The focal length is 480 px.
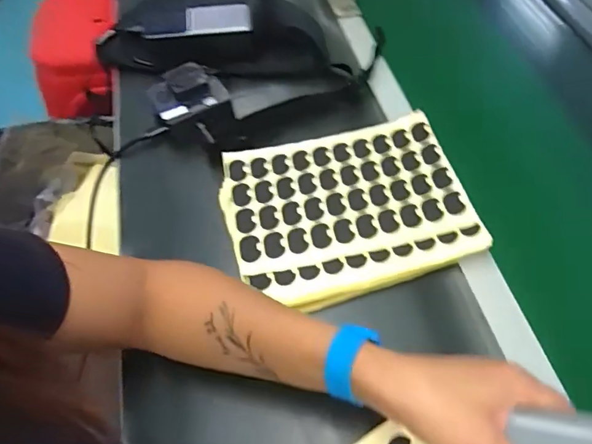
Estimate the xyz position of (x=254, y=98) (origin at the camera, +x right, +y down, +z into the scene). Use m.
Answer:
(-0.049, -0.154, 0.597)

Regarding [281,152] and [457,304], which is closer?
[457,304]

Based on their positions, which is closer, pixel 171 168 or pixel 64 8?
pixel 171 168

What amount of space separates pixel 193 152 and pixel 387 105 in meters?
0.25

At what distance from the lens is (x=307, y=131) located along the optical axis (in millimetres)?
539

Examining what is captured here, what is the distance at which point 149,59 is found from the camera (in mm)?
638

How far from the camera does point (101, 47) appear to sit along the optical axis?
635mm

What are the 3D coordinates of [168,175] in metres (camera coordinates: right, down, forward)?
(-0.145, -0.054, 0.573)

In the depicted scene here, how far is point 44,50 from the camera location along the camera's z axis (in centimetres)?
138.5

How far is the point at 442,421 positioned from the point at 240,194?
0.30 meters

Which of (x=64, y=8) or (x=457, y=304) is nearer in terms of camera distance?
(x=457, y=304)

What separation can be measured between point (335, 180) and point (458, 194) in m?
0.12

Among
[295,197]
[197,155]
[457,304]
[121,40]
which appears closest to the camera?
[457,304]

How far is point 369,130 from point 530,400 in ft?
1.08

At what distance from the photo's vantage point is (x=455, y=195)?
17.70 inches

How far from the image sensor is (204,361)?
36.5 cm

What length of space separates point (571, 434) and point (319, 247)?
0.820 feet

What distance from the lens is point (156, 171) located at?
1.872ft

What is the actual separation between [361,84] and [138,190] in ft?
0.96

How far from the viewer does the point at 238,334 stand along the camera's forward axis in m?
0.34

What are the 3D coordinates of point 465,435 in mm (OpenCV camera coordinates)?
(96, 120, 261)

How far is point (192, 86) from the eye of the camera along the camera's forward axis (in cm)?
55.3

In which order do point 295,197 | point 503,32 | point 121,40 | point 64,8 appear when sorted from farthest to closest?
point 64,8 > point 503,32 > point 121,40 > point 295,197
